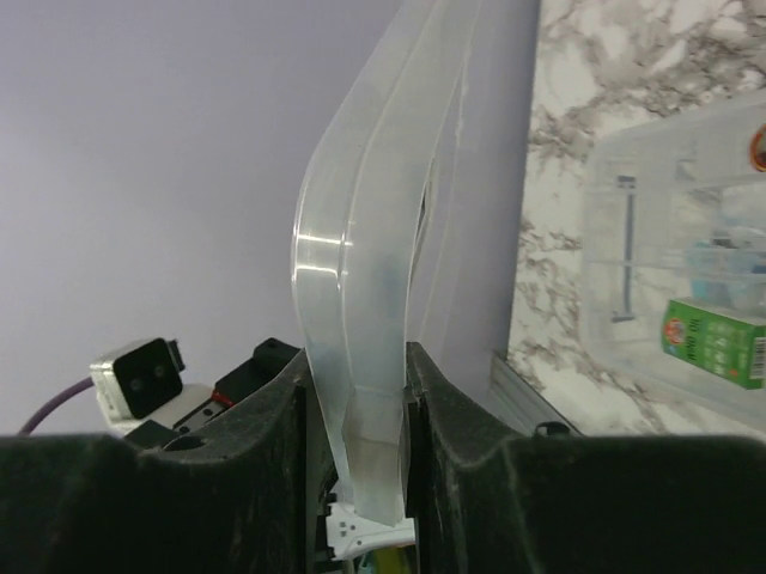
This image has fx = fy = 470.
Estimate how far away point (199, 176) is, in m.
0.623
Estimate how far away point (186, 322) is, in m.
0.675
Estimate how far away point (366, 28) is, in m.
0.611
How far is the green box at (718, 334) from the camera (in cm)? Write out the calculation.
Physical size ≈ 3.4 cm
Endpoints: (708, 371), (725, 309)
Apparent size = √((725 - 708)² + (371 - 309)²) = 64 px
Distance = focal length × physical size / apparent size = 470 × 3.4 / 64 = 25.0 cm
